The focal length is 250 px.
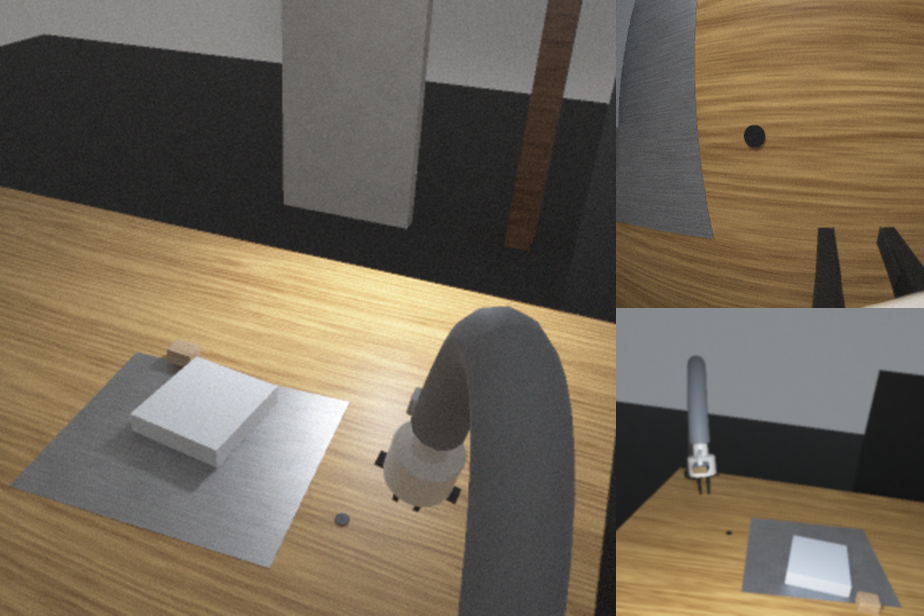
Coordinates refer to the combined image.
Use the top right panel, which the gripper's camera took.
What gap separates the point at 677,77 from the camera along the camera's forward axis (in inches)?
9.77

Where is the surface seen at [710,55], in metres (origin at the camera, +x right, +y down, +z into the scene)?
(-0.062, -0.097, 0.232)

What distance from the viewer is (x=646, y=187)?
11.29 inches

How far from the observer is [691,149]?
253 millimetres

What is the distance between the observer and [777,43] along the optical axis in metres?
0.21

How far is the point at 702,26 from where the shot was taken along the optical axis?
23.2 cm

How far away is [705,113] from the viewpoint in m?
0.24

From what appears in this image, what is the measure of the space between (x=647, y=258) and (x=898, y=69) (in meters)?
0.39

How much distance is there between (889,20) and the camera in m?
0.17

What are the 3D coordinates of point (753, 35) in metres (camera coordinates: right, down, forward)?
(-0.018, -0.109, 0.214)

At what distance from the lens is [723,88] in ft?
0.76

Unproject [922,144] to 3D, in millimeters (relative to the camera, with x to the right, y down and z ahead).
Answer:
(125, -8, 177)

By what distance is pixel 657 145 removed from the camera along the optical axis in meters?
0.27
